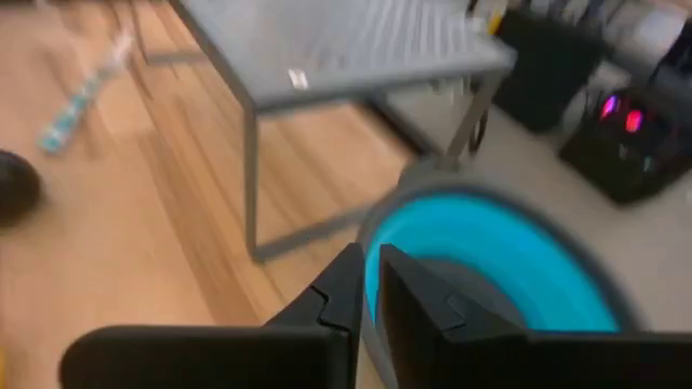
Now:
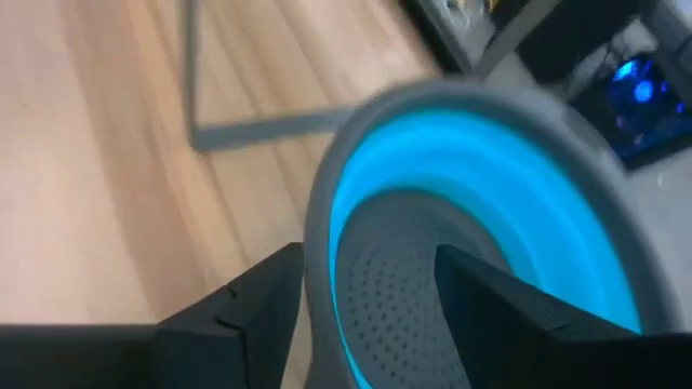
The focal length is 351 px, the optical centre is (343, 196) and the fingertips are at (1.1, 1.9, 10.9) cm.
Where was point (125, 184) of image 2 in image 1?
[214, 295]
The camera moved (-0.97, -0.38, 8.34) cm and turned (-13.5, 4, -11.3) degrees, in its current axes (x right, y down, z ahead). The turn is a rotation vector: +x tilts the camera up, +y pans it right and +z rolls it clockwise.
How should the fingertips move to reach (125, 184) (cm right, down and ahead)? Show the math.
Same point in image 1: (214, 295)
Lens distortion: small
Corrected for the turn = (214, 295) rotated by (13.5, -4, 11.3) degrees = (181, 183)
Shift in x = 181 - 125 = 56 px
Pixels from centre = 181 - 343 = -162 px
Depth = (focal length * move right - pixels from centre * move ahead) / shift = (351 * (-0.97) - (-162) * 8.34) / 56 = (-340.47 - (-1351.08)) / 56 = 1010.61 / 56 = 18.0 cm
Right of the camera = (x - centre x) * depth / focal length = (125 - 343) * 18.0 / 351 = -11.2 cm
Down from the camera = (y - centre y) * depth / focal length = (184 - 196) * 18.0 / 351 = -0.6 cm
From the fingertips = (right, down, depth) - fingertips = (-11.2, -0.6, 18.0) - (1.1, 1.9, 10.9) = (-12.3, -2.5, 7.1) cm
Between the fingers? no
